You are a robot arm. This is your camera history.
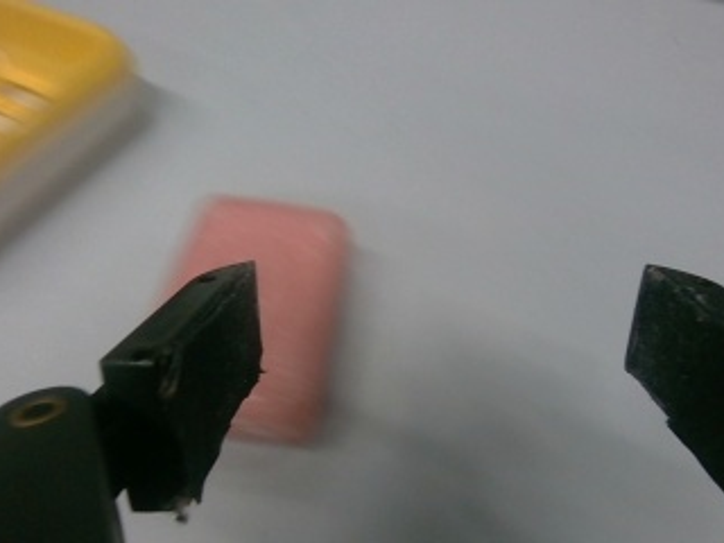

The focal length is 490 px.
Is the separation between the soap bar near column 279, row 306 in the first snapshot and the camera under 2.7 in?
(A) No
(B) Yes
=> A
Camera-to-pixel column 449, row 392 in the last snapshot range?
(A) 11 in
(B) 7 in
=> B
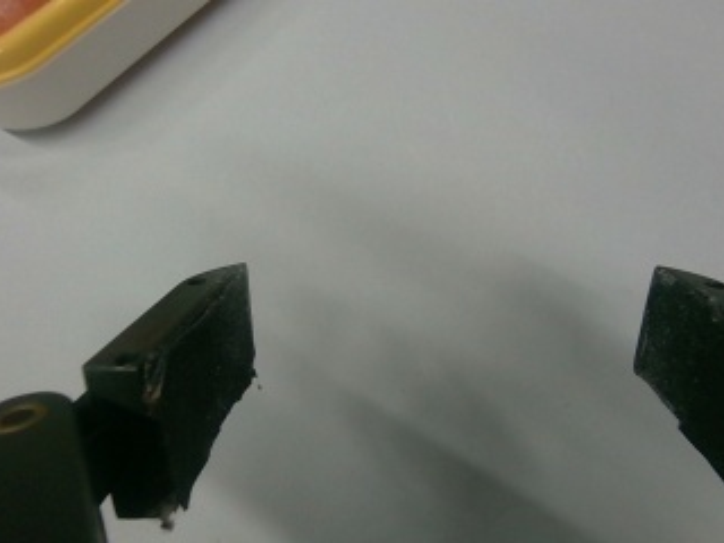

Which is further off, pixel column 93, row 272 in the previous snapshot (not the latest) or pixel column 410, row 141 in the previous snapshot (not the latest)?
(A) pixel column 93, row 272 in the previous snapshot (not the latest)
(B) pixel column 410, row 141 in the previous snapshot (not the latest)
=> B
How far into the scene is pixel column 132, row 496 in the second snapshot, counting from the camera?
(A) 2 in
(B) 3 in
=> B
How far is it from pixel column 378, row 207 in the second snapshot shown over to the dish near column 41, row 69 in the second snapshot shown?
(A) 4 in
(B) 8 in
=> A
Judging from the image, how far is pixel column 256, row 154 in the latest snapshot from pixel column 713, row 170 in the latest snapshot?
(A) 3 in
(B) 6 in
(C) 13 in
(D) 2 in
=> B
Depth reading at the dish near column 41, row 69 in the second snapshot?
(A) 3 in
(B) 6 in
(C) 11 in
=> B
